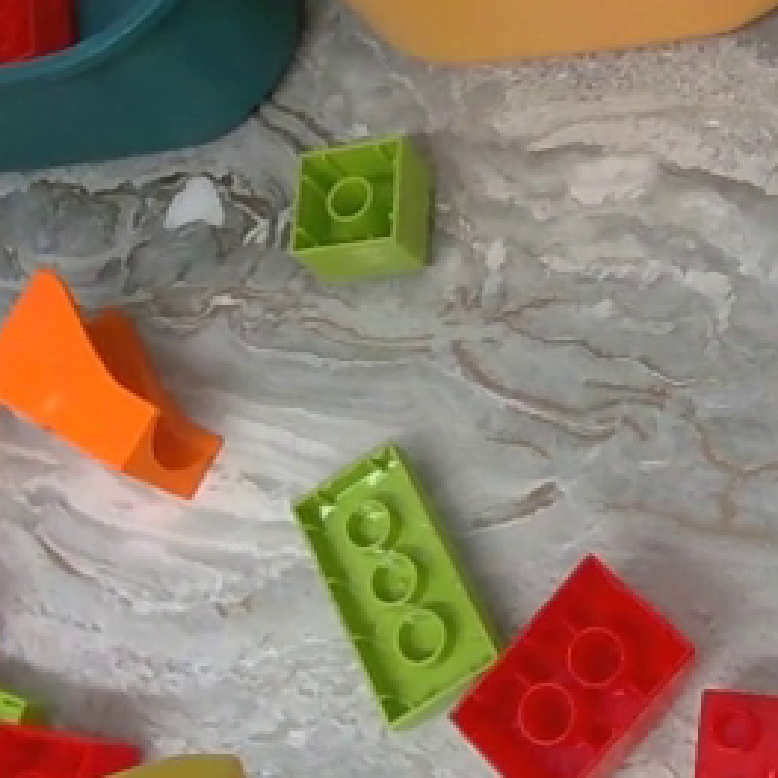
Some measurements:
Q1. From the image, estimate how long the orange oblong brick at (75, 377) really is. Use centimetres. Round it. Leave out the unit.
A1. 7

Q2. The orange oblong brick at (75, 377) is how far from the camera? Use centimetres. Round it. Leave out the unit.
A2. 31

